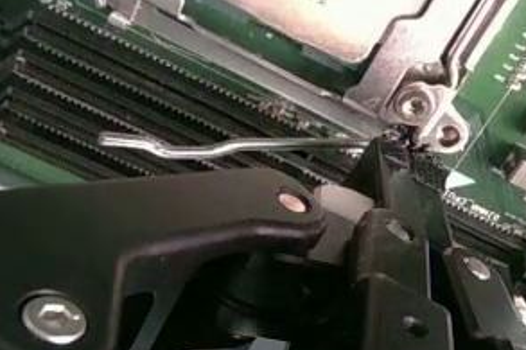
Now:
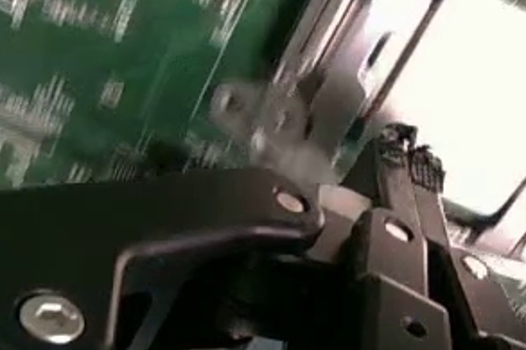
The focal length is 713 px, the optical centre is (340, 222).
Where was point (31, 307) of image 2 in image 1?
on the gripper
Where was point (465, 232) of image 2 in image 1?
[330, 90]
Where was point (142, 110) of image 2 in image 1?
out of view
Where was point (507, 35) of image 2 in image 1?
out of view
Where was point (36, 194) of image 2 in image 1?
on the gripper
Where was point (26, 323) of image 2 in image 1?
on the gripper
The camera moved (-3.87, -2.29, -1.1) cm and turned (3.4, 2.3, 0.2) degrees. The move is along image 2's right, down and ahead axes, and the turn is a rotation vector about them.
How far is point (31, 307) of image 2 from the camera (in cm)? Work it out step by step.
Same point in image 1: it moves with the camera, so can't triangulate
Estimated depth ≈ 7.1 cm
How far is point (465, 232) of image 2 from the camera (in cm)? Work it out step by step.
Same point in image 1: (330, 90)
Lens distortion: small
Corrected for the turn = (330, 90) rotated by (-3.4, -2.3, -0.2) degrees = (301, 133)
Disparity in x = 301 - 465 = -164 px
Pixels from centre = 301 - 340 = -39 px
Depth = (focal length × move right - pixels from centre × move ahead) / disparity = (713 × (-3.87) - (-39) × (-1.1)) / (-164) = (-2759.31 - 42.9) / (-164) = -2802.21 / (-164) = 17.1 cm
